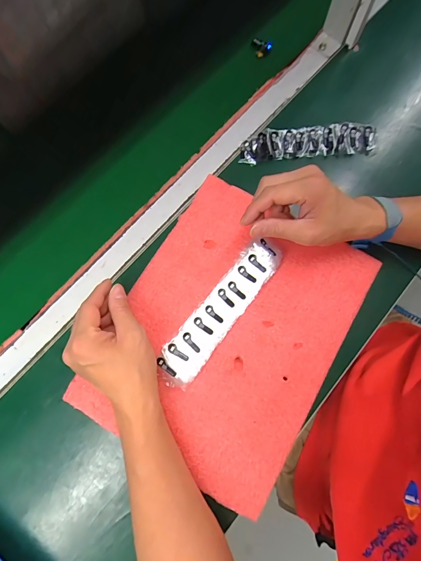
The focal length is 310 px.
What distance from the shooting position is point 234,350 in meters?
0.381

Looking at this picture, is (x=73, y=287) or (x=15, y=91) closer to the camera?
(x=73, y=287)

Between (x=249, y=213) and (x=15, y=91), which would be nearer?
(x=249, y=213)

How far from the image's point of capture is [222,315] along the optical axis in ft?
1.224

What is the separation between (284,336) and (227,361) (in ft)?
0.255

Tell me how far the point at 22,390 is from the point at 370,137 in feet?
1.941

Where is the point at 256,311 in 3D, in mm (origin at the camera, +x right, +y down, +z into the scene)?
(59, 40, 392)

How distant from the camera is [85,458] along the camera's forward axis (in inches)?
14.30

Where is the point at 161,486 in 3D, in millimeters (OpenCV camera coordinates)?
(-48, 201, 298)

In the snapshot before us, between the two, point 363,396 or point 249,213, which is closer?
point 249,213

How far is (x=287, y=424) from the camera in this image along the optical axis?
0.358 m

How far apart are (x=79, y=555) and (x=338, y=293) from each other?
42.9 centimetres

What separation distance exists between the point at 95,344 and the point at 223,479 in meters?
0.210

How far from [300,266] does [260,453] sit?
232 mm

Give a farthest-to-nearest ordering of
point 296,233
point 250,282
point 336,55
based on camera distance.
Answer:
point 336,55
point 250,282
point 296,233

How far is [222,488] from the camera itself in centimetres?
34.3

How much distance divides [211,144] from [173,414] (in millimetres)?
388

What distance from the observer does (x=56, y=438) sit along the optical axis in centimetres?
37.0

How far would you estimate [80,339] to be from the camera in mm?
303

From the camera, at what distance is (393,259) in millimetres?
406

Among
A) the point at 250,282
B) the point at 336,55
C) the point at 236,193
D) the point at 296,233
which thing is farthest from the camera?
the point at 336,55

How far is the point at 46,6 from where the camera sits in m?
0.393

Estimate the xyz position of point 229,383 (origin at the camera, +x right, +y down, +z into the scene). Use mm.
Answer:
(23, 124, 371)
